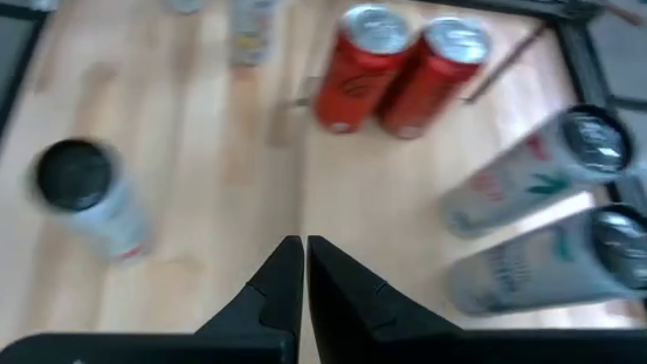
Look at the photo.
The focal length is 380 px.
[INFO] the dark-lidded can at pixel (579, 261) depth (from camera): 22.4 cm
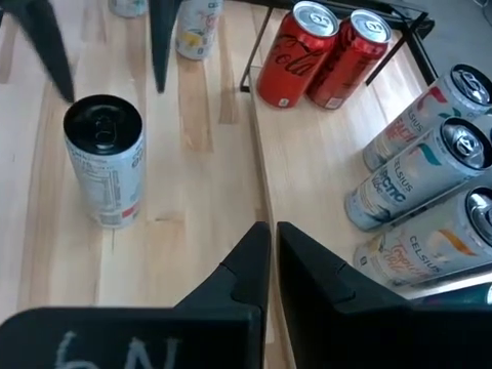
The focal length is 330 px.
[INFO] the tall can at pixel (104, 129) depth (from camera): 24.4 cm
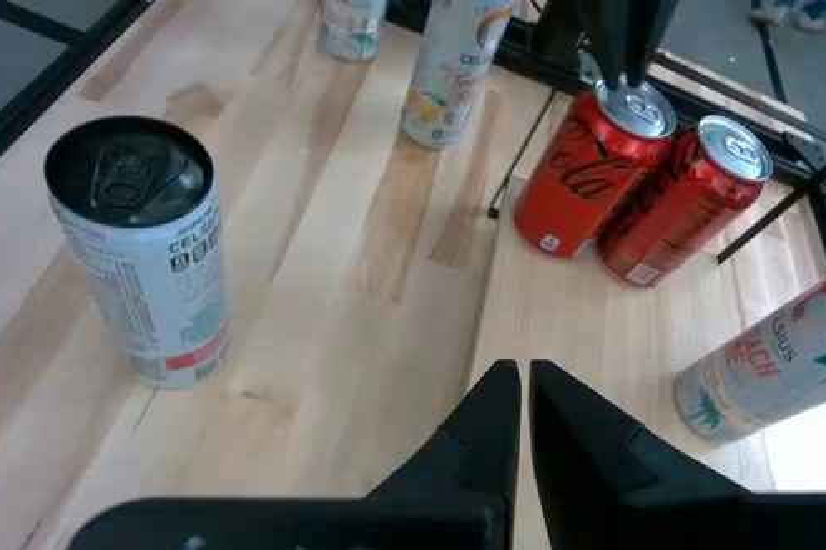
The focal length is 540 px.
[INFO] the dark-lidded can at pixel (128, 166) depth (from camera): 20.2 cm
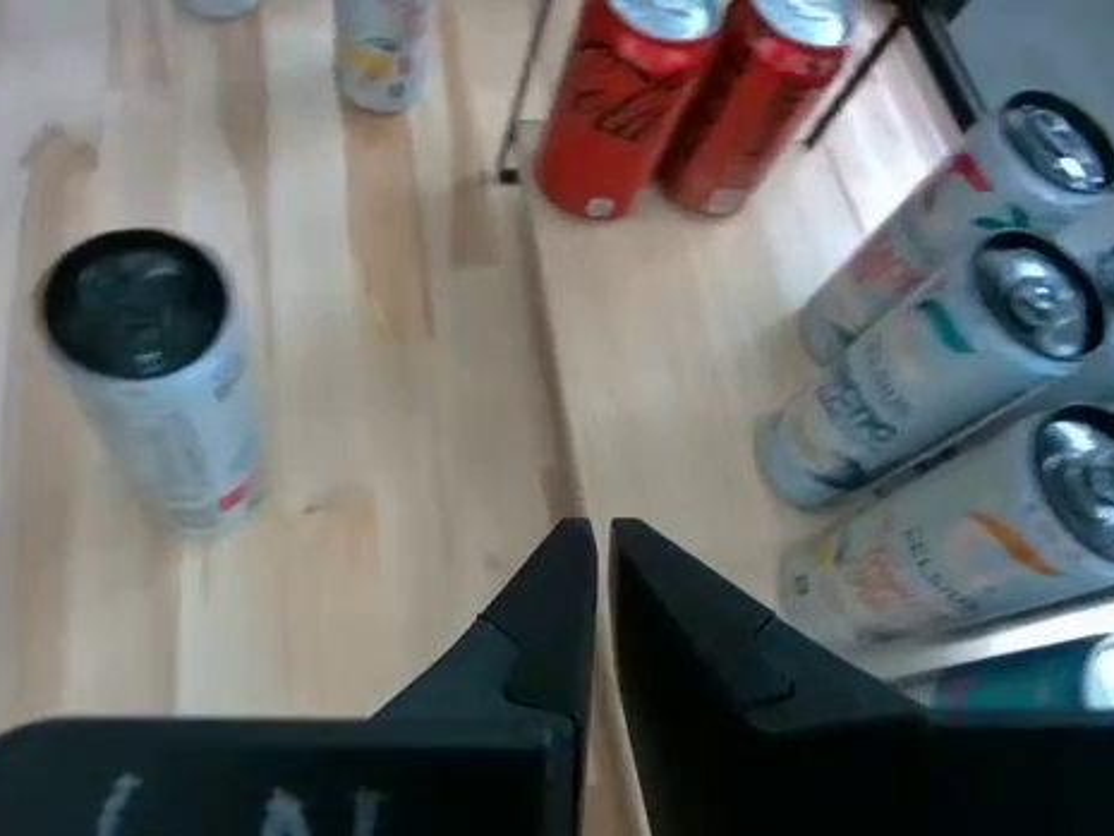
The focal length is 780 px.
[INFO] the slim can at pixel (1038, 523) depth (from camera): 23.6 cm
